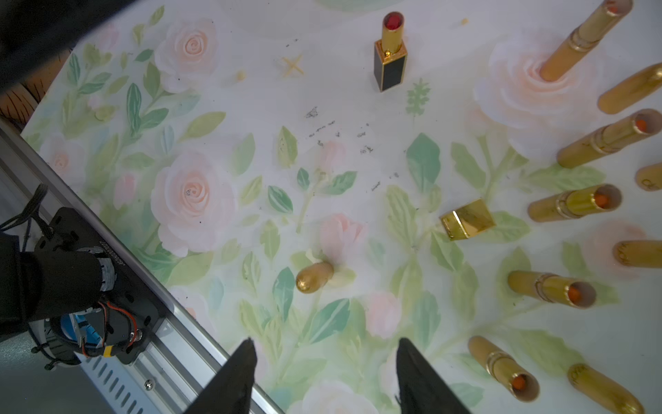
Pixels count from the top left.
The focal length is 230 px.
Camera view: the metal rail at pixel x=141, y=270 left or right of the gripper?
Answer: left
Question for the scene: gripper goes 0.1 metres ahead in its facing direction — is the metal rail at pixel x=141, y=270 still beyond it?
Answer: yep
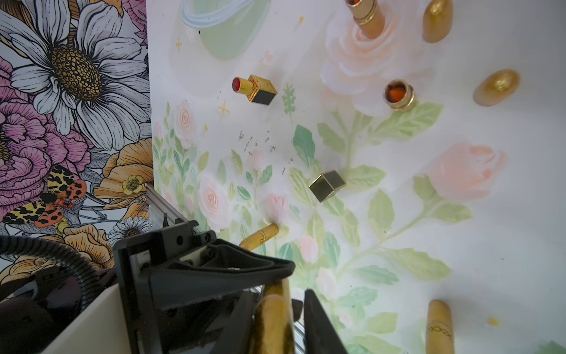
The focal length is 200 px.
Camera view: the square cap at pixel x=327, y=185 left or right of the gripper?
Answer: right
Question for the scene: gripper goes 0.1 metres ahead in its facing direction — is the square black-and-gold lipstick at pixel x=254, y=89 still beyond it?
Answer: yep
